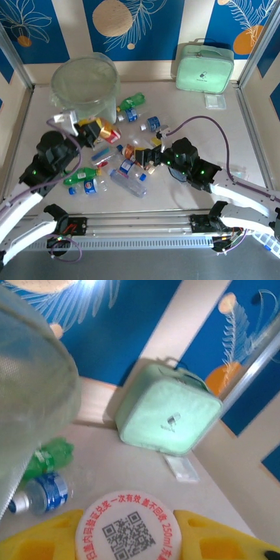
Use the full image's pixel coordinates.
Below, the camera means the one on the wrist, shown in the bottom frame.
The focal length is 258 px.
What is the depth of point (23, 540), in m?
0.071
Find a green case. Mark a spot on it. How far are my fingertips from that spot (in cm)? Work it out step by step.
Where the fingertips would meet: pixel (129, 525), depth ≈ 9.4 cm
Green case: pixel (167, 418), depth ≈ 71.2 cm
Forward = object depth - fingertip depth = 71.2 - 9.4 = 61.8 cm
Right of the fingertips ≈ 11.4 cm
Down from the fingertips ≈ -6.7 cm
Straight-line distance = √(forward² + right² + down²) = √(61.8² + 11.4² + (-6.7)²) = 63.2 cm
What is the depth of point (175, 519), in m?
0.074
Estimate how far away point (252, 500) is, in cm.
80.3
